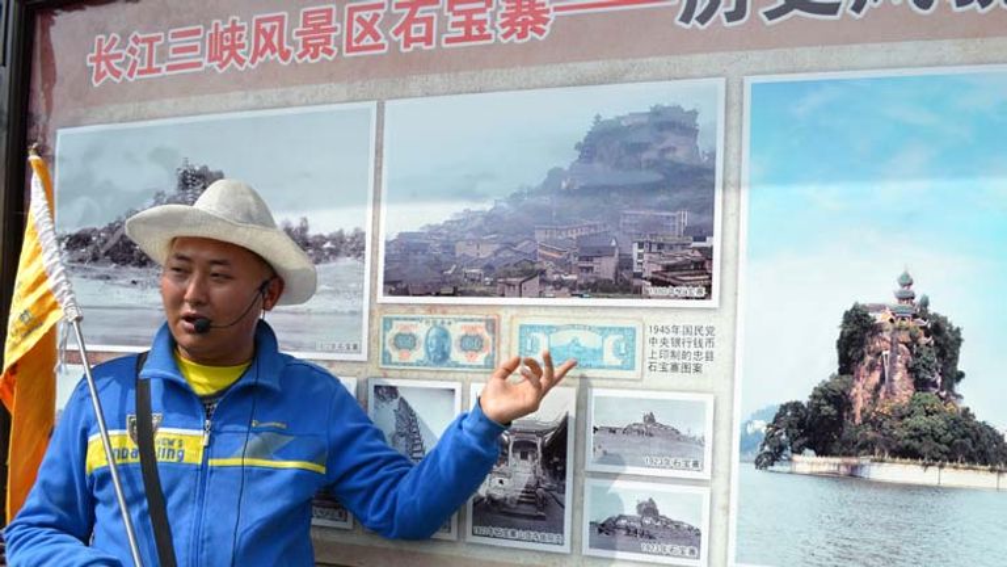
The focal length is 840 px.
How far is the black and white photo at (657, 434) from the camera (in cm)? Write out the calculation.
Endpoints: (588, 434), (711, 434)
Real size ~ 31.0 cm
Apparent size = 711 - 588 = 123 px
Depth = focal length * real size / apparent size = 840 * 31.0 / 123 = 211.7 cm
